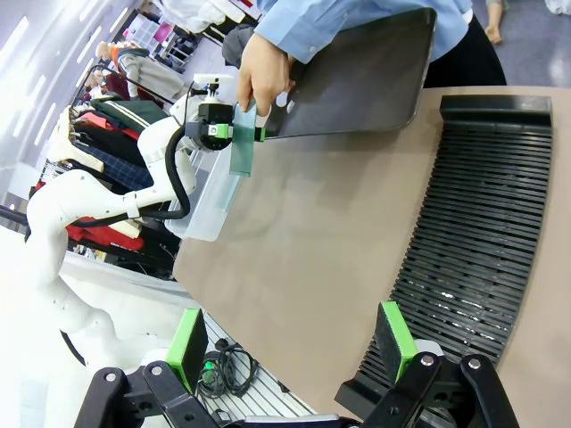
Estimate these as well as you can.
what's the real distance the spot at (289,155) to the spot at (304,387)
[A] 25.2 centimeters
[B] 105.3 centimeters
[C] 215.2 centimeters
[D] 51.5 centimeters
D
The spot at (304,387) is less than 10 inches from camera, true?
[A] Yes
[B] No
B
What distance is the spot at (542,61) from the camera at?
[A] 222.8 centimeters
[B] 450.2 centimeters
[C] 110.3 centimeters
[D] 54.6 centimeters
C
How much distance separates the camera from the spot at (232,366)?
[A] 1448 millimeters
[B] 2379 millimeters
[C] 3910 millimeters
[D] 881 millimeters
D
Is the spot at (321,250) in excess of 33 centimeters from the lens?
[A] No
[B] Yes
B
